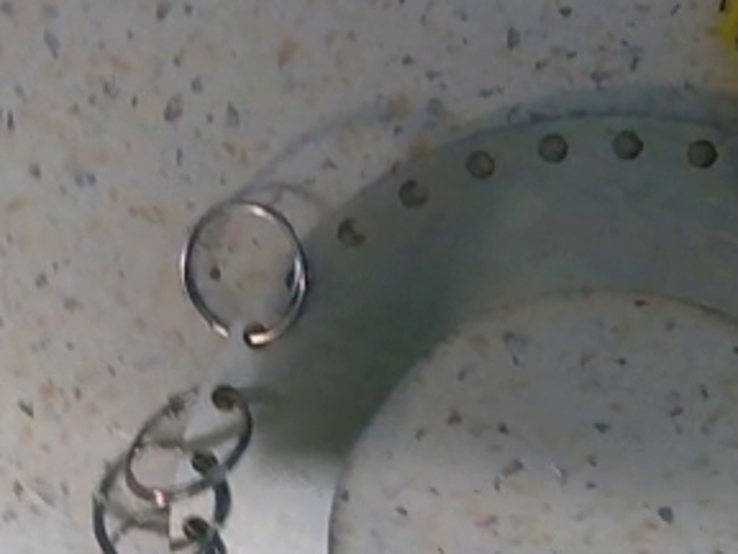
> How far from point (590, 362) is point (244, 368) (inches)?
2.2 in
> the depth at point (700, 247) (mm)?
166 mm
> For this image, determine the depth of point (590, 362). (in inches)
6.6 in
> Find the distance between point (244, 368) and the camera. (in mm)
167 mm
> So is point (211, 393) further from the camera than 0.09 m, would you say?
yes
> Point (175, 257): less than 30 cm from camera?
yes
